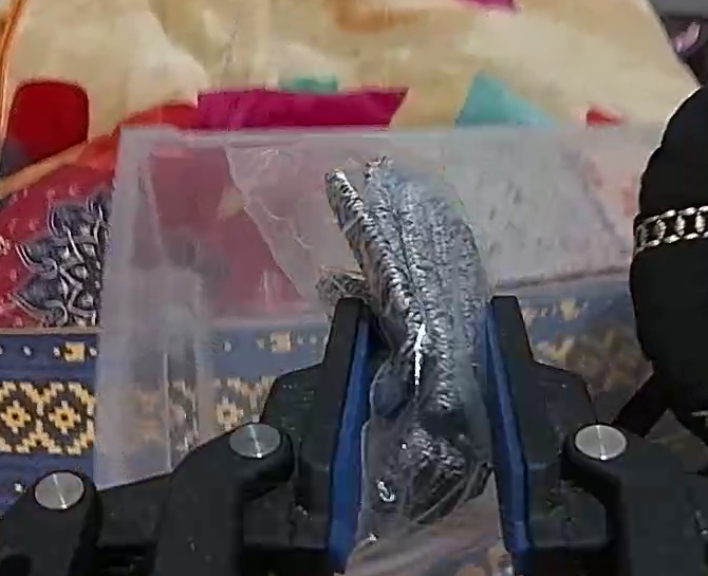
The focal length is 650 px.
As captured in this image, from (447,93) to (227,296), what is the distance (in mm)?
275

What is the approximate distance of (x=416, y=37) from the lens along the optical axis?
1.701ft

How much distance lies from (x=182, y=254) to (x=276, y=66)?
0.371 m

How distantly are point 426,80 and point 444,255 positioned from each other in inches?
13.92

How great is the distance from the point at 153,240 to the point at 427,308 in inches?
3.51

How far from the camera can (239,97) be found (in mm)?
433

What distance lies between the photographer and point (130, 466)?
0.118 metres

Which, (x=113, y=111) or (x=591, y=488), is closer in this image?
(x=591, y=488)

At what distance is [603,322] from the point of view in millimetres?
234

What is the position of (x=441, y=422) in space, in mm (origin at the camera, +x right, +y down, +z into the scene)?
(14, 23, 109)

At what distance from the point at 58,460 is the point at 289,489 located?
136 millimetres

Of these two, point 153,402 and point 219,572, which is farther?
point 153,402

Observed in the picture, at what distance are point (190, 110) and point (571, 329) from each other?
29.1 cm

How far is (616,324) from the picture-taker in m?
0.234

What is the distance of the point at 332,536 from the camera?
0.078 m

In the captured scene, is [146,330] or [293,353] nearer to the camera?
[146,330]

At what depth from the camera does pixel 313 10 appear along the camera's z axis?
1.865ft

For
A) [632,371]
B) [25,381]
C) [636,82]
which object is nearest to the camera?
[25,381]

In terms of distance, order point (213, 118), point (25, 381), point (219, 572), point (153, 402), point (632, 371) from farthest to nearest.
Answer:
point (213, 118)
point (632, 371)
point (25, 381)
point (153, 402)
point (219, 572)

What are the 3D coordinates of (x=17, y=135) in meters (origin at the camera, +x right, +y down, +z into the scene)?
(-0.267, -0.105, 0.451)

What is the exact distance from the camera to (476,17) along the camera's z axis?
1.787 feet

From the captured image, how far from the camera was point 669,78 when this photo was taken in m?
0.603

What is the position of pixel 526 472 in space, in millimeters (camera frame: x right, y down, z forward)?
(21, 25, 80)
